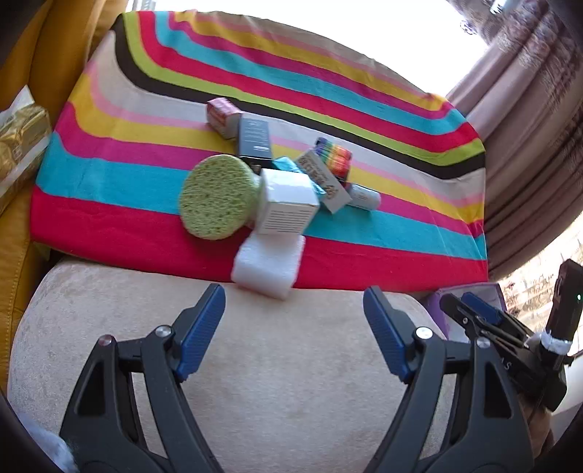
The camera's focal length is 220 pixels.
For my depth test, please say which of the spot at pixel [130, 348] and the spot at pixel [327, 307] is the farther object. spot at pixel [327, 307]
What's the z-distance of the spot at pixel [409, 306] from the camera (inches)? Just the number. 8.7
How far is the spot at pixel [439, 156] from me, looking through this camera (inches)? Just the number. 20.2
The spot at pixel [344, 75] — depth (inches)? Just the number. 19.2
